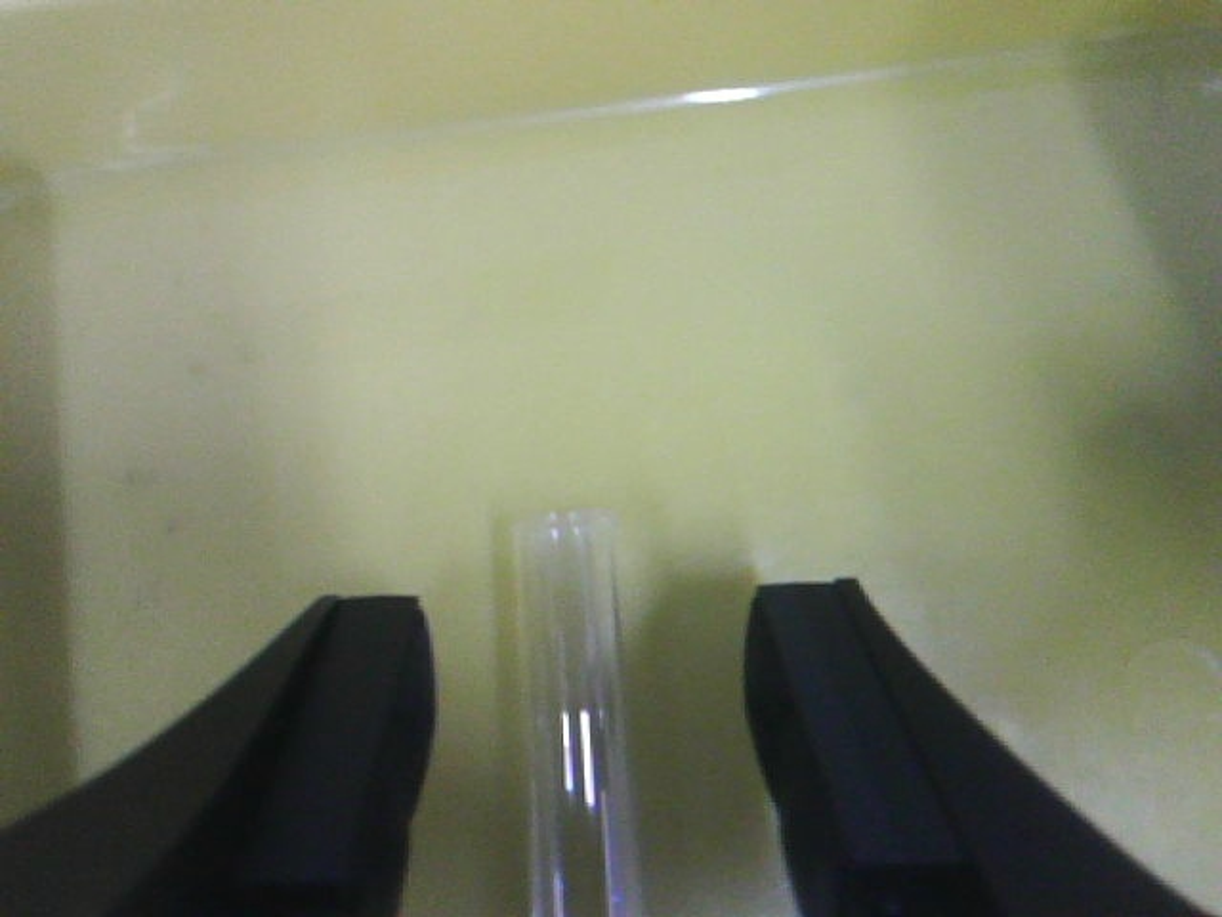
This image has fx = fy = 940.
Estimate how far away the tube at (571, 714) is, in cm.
13.7
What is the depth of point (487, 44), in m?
0.144
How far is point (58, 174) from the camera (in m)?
0.153
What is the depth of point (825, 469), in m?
0.143
